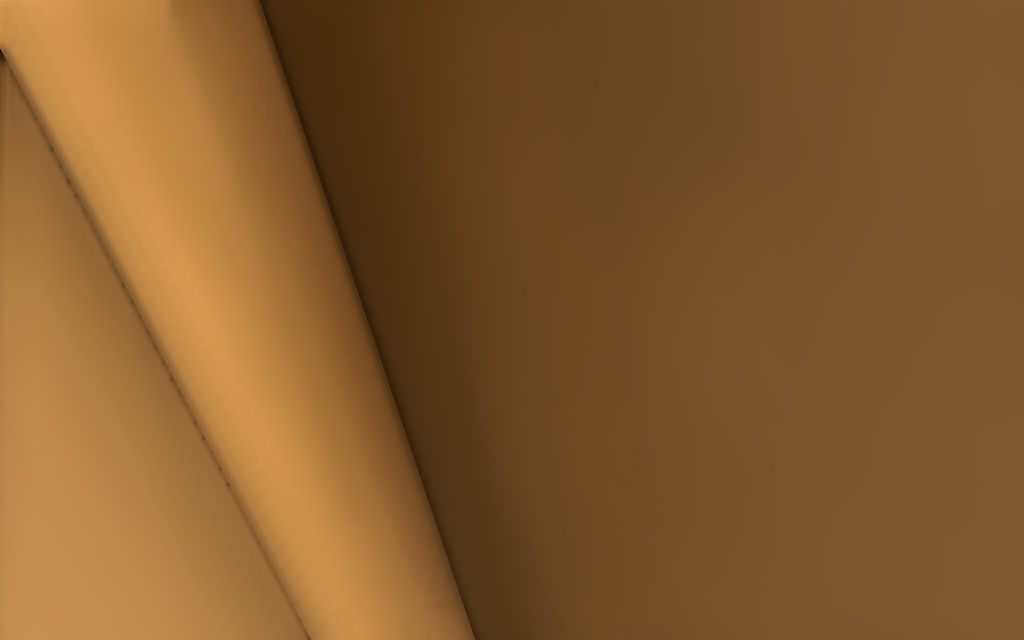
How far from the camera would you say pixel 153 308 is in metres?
0.510

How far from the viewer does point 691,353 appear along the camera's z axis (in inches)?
7.64

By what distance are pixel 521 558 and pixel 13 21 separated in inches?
17.21

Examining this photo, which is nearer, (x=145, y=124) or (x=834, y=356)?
(x=834, y=356)

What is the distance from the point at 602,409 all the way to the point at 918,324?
0.141m

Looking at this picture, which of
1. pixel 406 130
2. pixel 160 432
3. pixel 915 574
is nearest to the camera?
pixel 915 574

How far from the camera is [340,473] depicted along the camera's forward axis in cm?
64.2

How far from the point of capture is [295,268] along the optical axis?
550mm

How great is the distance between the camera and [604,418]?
0.856 feet

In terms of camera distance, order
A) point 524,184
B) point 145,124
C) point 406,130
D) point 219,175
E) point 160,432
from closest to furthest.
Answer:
point 524,184 → point 406,130 → point 160,432 → point 145,124 → point 219,175

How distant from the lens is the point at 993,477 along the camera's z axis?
0.126 m

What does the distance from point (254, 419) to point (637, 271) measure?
0.460 meters

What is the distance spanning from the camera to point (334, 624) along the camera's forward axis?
70.5 cm

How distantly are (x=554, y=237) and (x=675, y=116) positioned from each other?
82 mm

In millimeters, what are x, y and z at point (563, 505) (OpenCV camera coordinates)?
(24, 88, 343)

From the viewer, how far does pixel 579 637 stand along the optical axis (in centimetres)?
41.5

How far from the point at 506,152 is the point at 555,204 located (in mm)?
30

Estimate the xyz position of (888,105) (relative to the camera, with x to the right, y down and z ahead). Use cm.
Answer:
(6.0, -3.4, 11.5)

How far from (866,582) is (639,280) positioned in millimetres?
93

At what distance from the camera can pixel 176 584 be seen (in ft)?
0.768

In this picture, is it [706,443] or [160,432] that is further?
[160,432]

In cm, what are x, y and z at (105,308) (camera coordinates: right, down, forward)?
(-20.1, -0.6, 35.7)

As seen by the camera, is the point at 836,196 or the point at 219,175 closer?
the point at 836,196
